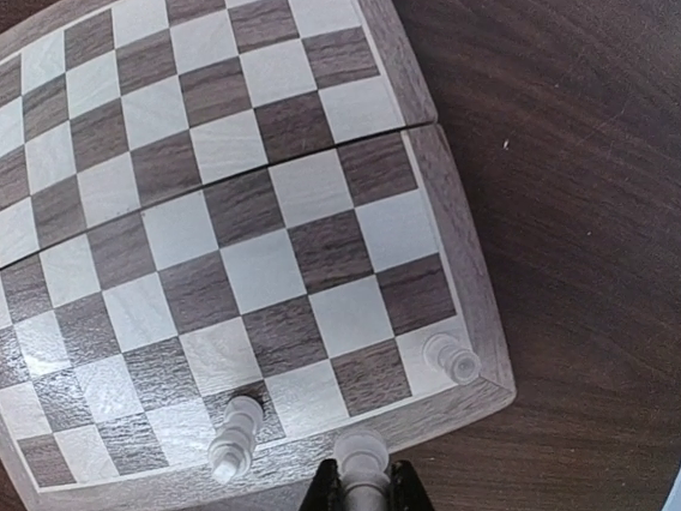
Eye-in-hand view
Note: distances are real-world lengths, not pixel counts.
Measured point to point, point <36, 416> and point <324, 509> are 18.6 cm apart.
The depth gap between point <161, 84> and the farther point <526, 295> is 4.0 cm.
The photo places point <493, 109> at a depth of 21.1 cm.
